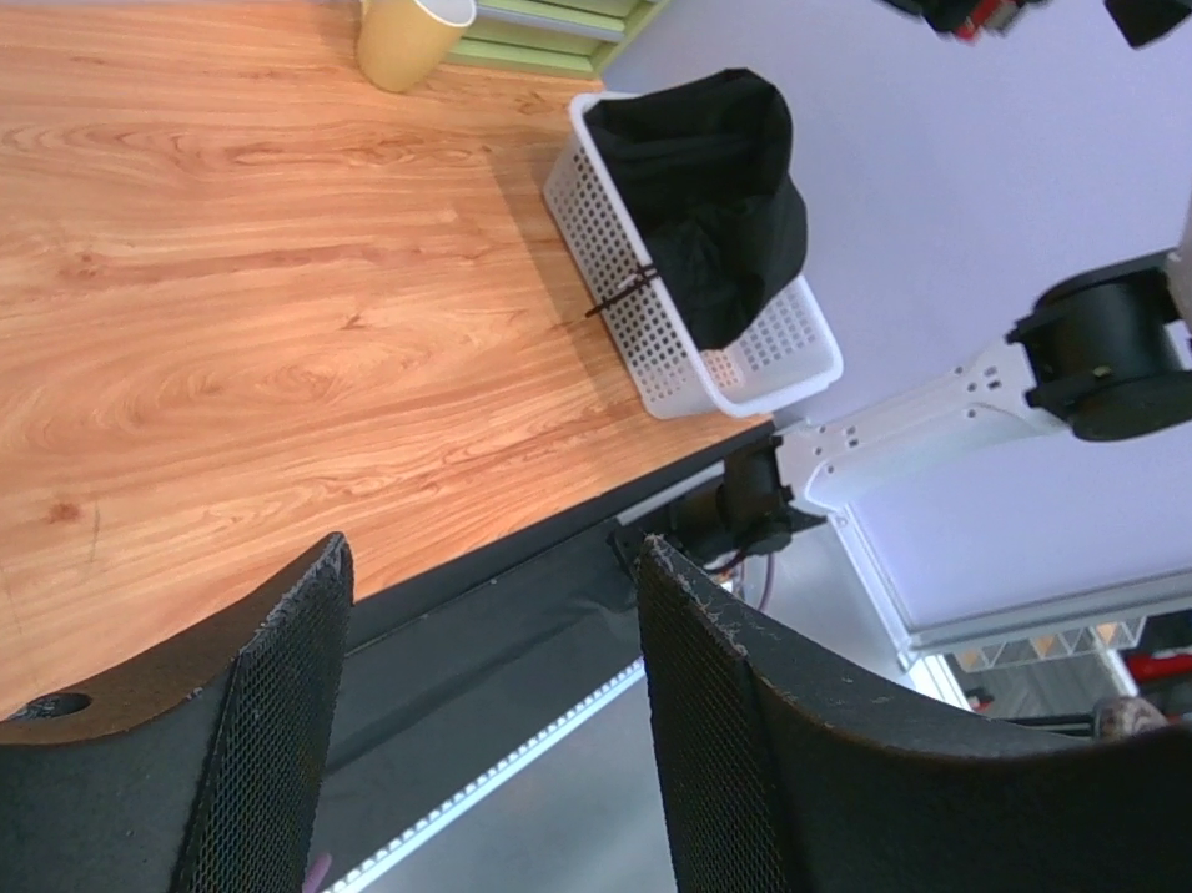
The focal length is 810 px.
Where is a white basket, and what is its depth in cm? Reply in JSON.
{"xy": [645, 323], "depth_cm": 78.1}
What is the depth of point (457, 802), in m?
0.55
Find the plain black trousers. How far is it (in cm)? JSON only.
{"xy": [709, 201], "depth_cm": 76.9}
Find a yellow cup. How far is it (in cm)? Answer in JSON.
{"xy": [410, 33], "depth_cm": 71.3}
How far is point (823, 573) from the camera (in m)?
0.91
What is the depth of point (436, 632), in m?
0.59
